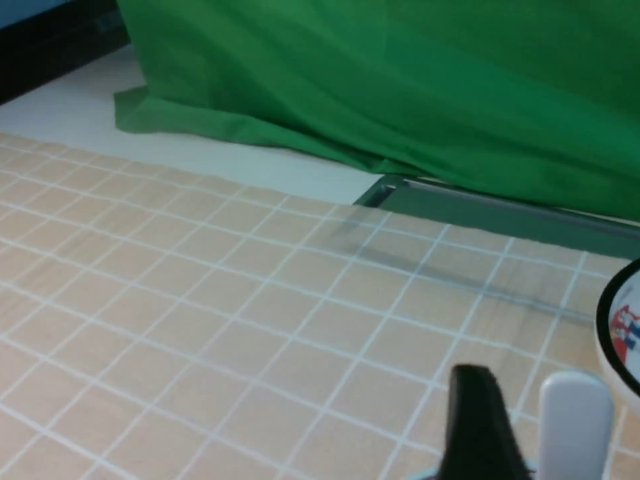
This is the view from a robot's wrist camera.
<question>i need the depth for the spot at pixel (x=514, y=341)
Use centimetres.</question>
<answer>The depth is 34.2 centimetres.</answer>
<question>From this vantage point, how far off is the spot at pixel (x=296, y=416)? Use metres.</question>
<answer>That's 0.333 metres.</answer>
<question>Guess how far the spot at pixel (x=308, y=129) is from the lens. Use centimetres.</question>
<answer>It's about 55.5 centimetres away.</answer>
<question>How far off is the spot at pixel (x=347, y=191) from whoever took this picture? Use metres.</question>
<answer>That's 0.501 metres.</answer>
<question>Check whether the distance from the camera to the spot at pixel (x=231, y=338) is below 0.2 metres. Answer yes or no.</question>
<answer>no</answer>
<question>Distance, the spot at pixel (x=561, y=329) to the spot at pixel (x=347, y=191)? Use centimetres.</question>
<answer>21.9 centimetres or so.</answer>
